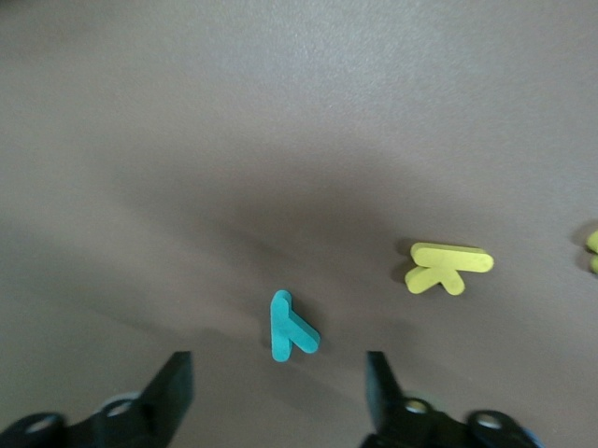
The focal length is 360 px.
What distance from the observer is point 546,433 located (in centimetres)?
18.3

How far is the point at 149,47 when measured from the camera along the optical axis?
0.141 meters

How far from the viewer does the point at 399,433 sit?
9.4 centimetres

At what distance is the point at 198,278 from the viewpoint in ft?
0.557

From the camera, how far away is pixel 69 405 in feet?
0.651

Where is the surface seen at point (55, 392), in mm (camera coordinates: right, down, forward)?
(-135, 90, 196)

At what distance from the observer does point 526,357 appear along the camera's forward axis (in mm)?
171

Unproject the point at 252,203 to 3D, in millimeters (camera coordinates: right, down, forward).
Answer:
(-21, -10, 157)

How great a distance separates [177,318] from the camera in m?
0.177

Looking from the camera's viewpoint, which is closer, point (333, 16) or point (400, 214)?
point (333, 16)

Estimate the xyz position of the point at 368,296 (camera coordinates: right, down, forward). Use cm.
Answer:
(3.1, 3.2, 16.7)

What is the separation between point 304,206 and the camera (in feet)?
0.513

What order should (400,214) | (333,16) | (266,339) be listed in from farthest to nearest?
(266,339), (400,214), (333,16)

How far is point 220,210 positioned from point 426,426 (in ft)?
0.365

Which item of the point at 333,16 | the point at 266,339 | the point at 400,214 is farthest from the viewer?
the point at 266,339

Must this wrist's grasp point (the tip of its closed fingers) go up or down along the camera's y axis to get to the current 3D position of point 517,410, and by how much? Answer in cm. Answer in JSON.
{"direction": "down", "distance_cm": 3.0}

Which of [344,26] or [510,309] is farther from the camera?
[510,309]

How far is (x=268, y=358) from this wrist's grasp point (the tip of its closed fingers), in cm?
1.8

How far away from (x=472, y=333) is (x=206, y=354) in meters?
0.130

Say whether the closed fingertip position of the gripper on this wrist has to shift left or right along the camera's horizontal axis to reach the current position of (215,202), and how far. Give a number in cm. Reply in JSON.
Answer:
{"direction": "left", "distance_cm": 2.7}

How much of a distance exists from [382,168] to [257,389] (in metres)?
0.128

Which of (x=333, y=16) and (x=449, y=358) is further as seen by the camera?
(x=449, y=358)

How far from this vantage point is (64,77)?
0.146 metres

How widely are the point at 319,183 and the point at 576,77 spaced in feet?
0.343

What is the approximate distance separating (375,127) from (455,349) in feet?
0.366

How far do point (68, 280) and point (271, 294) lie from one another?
0.326 ft

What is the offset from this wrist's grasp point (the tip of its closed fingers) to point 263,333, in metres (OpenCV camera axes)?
(-0.008, -0.011, 0.012)
